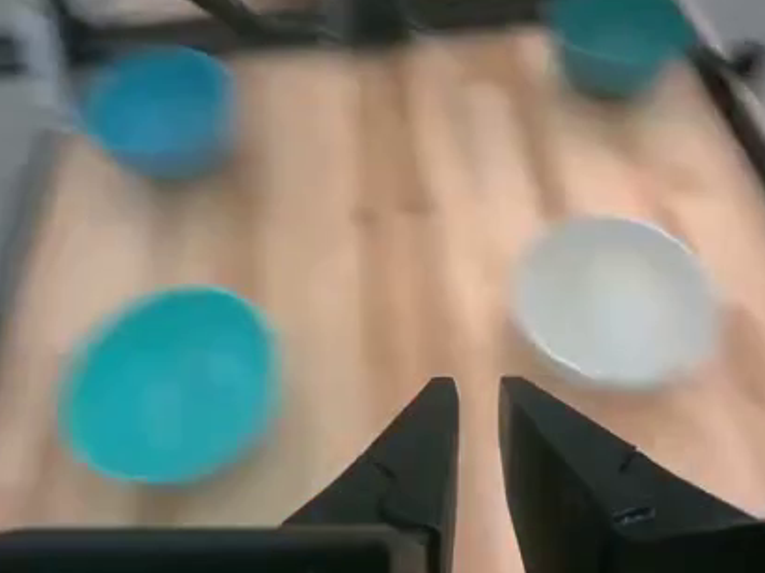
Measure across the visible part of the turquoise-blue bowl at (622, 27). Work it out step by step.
True size ≈ 14.7 cm
Opposite edges: (557, 52), (690, 21)
Size in the image = √((690 − 557)² + (52 − 21)²) = 137 px
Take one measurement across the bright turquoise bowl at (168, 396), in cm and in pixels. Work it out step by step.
True size ≈ 14.7 cm
Opposite edges: (64, 385), (278, 385)
Size in the image = 278 − 64 = 214 px
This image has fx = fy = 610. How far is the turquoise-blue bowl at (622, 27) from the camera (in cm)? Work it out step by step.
Depth = focal length × true size / size in the image = 610 × 14.7 / 137 = 65.5 cm
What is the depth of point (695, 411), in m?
0.471
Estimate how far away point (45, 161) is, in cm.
64.8
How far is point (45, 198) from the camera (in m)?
0.619
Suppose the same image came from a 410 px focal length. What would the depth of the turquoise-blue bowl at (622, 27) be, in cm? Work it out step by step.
Depth = focal length × true size / size in the image = 410 × 14.7 / 137 = 44.0 cm
